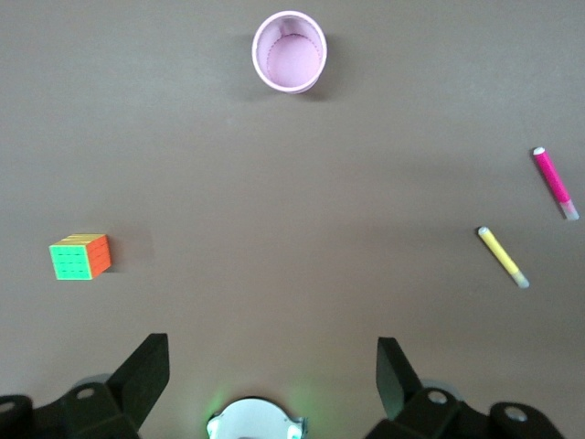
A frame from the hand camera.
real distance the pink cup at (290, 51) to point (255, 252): 0.32 meters
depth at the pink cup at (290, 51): 0.51 meters
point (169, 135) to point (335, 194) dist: 0.28 meters
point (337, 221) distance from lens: 0.58 meters
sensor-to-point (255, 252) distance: 0.60 meters
